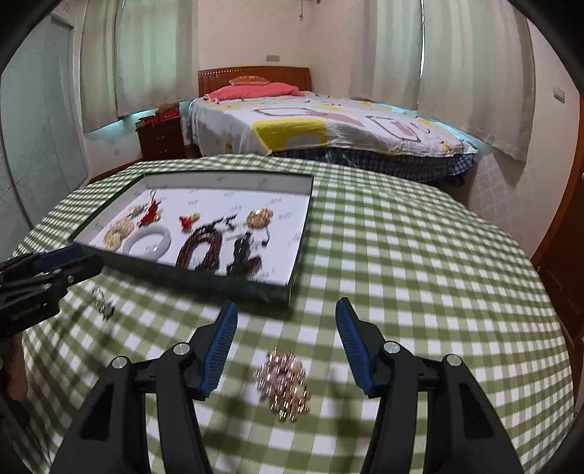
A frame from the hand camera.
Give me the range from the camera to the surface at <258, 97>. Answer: 168.4 cm.
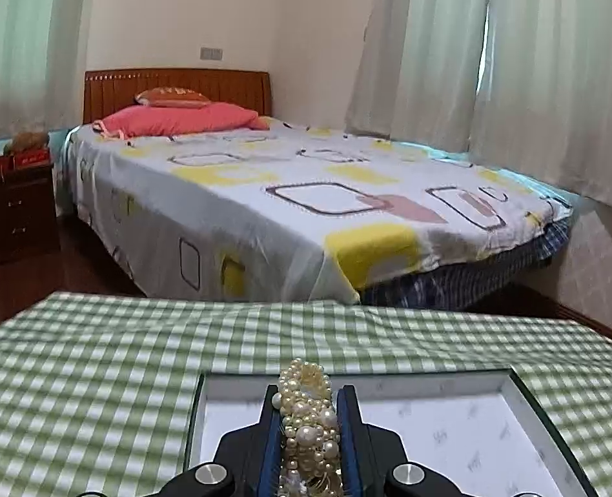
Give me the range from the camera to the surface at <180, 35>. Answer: 226.8 cm.
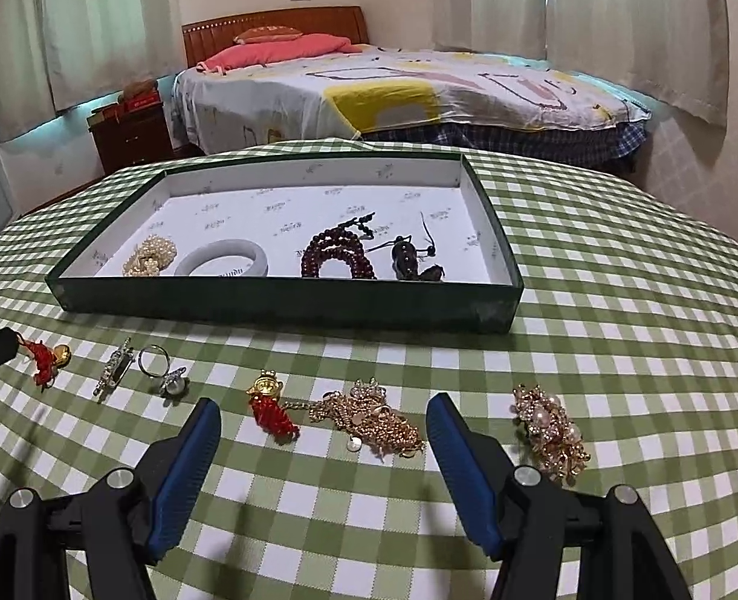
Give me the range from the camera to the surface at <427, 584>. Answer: 10.5 cm.
